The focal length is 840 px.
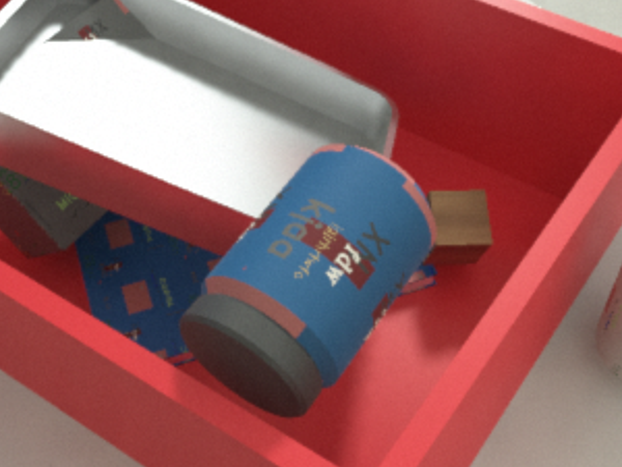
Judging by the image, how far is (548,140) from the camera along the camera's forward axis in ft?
1.681

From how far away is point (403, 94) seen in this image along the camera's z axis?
0.563 m

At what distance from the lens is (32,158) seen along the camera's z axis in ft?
1.323

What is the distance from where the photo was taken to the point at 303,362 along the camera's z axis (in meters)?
0.314

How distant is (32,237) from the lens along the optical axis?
19.15 inches

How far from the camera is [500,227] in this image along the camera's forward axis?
1.719 ft

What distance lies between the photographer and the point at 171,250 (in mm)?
510

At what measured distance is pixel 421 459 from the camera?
30.0 cm

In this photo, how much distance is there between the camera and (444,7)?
19.55 inches
